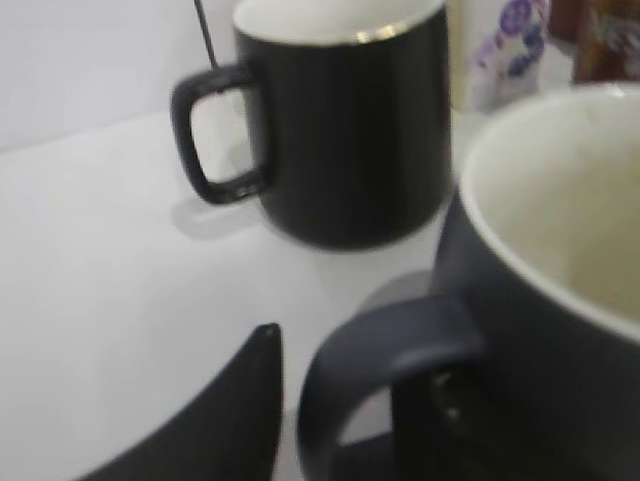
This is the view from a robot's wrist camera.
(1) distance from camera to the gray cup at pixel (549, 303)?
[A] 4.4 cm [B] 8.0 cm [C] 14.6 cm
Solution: B
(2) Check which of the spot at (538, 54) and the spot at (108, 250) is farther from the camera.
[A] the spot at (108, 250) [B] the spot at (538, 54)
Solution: B
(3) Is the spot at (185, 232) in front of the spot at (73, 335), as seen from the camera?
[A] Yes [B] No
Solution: B
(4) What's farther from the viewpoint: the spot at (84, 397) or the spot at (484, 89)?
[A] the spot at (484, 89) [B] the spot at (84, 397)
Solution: A
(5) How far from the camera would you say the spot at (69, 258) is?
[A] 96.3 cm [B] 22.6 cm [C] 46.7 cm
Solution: B
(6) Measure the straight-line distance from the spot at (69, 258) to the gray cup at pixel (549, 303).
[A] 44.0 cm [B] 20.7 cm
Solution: B
